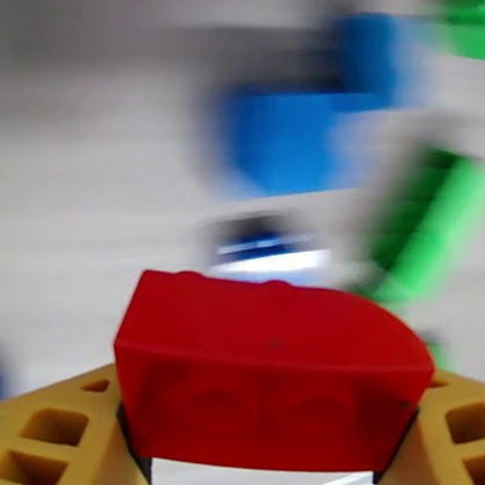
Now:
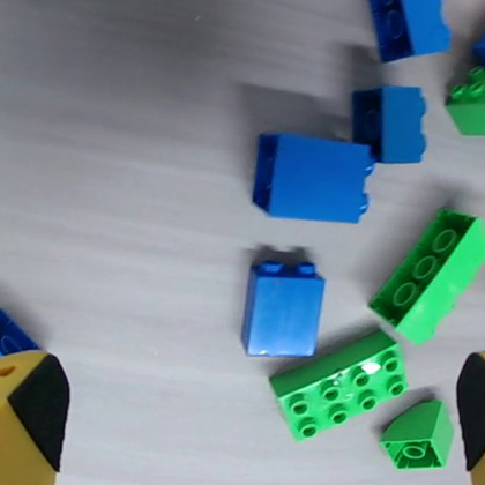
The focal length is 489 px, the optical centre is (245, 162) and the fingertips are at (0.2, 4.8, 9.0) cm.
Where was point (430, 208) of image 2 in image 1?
[421, 142]
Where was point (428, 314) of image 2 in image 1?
[427, 263]
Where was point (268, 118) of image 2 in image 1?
[231, 63]
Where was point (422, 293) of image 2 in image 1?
[420, 242]
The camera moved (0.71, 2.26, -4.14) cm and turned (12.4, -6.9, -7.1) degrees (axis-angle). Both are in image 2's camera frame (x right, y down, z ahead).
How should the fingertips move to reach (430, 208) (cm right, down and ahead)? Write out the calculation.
Same point in image 1: (421, 142)
Lens distortion: small
Corrected for the turn = (421, 142) rotated by (-12.4, 6.9, 7.1) degrees = (490, 278)
Shift in y = 278 - 208 = 70 px
Pixels from centre = 278 - 162 = 116 px
Depth = (focal length * move down - pixels from centre * move ahead) / shift = (489 * 2.26 - 116 * (-4.14)) / 70 = (1105.14 - (-480.24)) / 70 = 1585.38 / 70 = 22.6 cm
Right of the camera ~ 9.1 cm
Down from the camera ~ 2.3 cm
Offset = (right, down, depth) - fingertips = (9.1, 2.3, 22.6) - (0.2, 4.8, 9.0) = (8.9, -2.5, 13.6) cm
Between the fingers? no
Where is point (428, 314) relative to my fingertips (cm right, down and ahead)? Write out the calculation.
Same point in image 1: (427, 263)
Lens distortion: small
Corrected for the turn = (427, 263) rotated by (-12.4, 6.9, 7.1) degrees = (493, 419)
Shift in y = 419 - 314 = 105 px
Pixels from centre = 419 - 162 = 257 px
Depth = (focal length * move down - pixels from centre * move ahead) / shift = (489 * 2.26 - 257 * (-4.14)) / 105 = (1105.14 - (-1063.98)) / 105 = 2169.12 / 105 = 20.7 cm
Right of the camera ~ 8.6 cm
Down from the camera ~ 7.1 cm
Offset = (right, down, depth) - fingertips = (8.6, 7.1, 20.7) - (0.2, 4.8, 9.0) = (8.4, 2.3, 11.7) cm
Between the fingers? no
